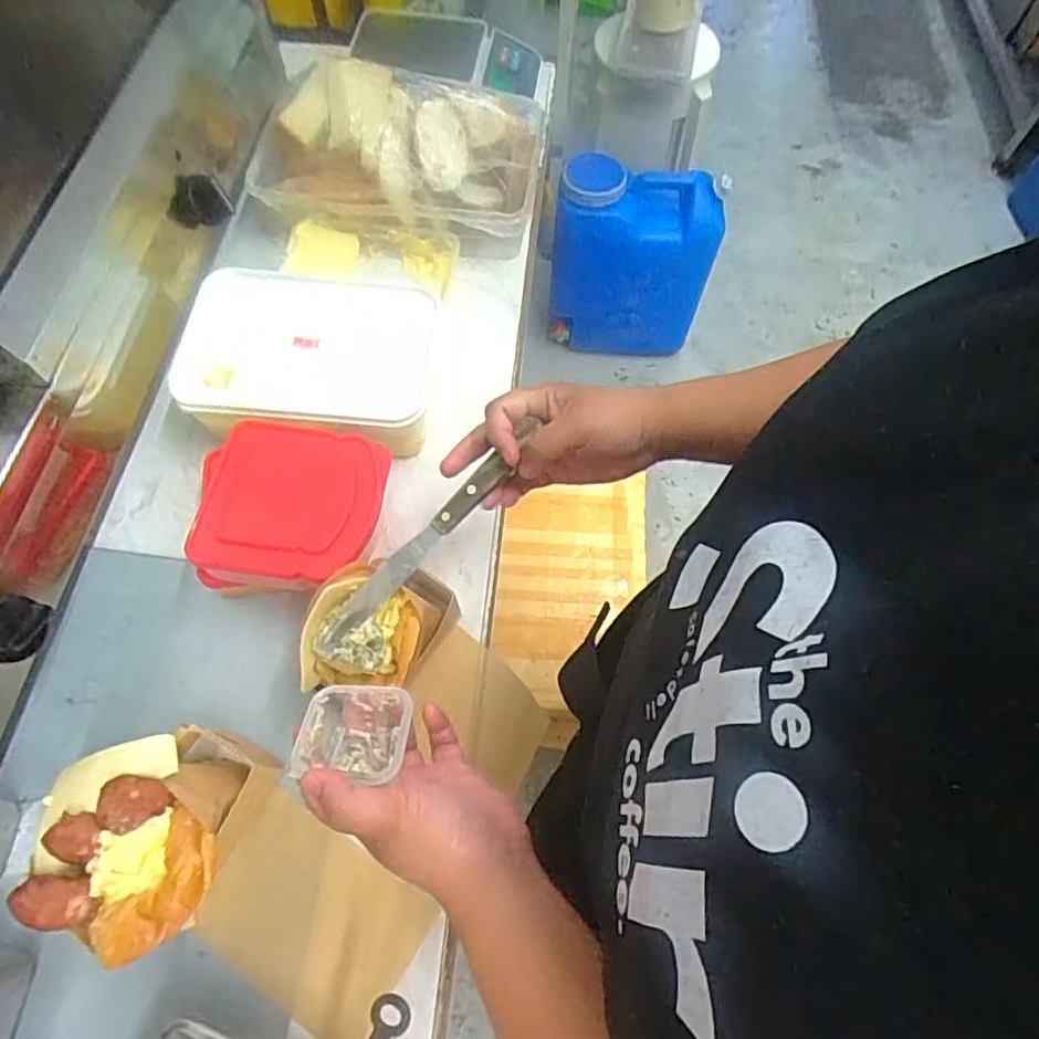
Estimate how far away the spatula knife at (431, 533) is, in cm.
42.1
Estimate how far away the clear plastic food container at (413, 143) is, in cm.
67.7
